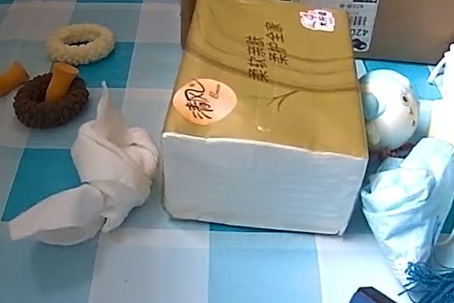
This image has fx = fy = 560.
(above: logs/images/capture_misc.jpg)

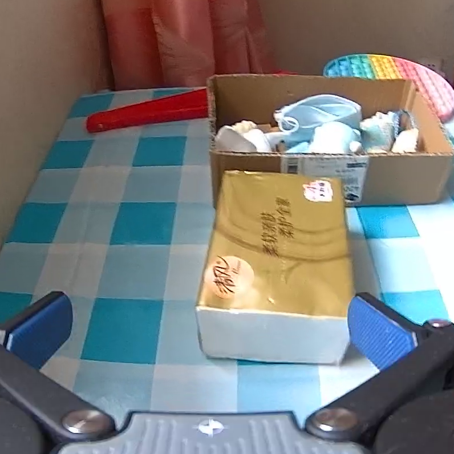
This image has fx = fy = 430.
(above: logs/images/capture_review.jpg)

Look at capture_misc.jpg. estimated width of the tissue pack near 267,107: 0.093 metres
